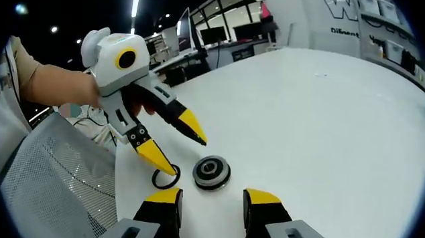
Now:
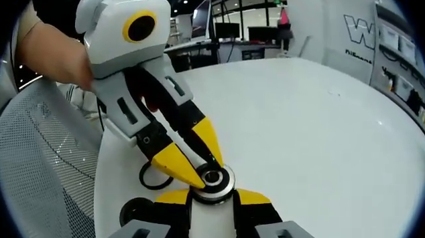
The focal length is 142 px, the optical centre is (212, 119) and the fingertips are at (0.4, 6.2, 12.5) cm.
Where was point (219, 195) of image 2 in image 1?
[216, 180]
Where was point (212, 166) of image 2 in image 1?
[209, 159]
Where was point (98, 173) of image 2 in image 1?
[117, 184]
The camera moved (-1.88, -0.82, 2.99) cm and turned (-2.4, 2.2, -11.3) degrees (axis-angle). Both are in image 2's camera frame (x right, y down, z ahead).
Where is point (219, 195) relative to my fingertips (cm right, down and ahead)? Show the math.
In image 1: (216, 180)
Lens distortion: too large to triangulate
Depth ≈ 10.8 cm
Right of the camera ≈ 0.6 cm
Down from the camera ≈ 6.4 cm
From the fingertips = (right, down, depth) - fingertips = (0.6, 6.4, 10.8) - (0.4, 6.2, 12.5) = (0.2, 0.2, -1.7) cm
Would the fingertips close on that exact spot? yes
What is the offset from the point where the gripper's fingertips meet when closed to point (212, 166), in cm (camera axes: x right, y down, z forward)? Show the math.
In image 1: (209, 159)
Lens distortion: small
With the camera's turn undone = (209, 159) rotated by (2.4, -2.2, 11.3) degrees = (196, 151)
Disparity in x = 196 - 212 = -16 px
Pixels from centre = 196 - 212 = -16 px
Depth = (focal length · move right - pixels from centre · move ahead) / disparity = (142 · (-1.88) - (-16) · 2.99) / (-16) = (-266.96 - (-47.84)) / (-16) = -219.12 / (-16) = 13.7 cm
Right of the camera ≈ 0.0 cm
Down from the camera ≈ 4.7 cm
From the fingertips = (right, down, depth) - fingertips = (0.0, 4.7, 13.7) - (0.4, 6.2, 12.5) = (-0.4, -1.5, 1.2) cm
Would the fingertips close on that exact spot? maybe
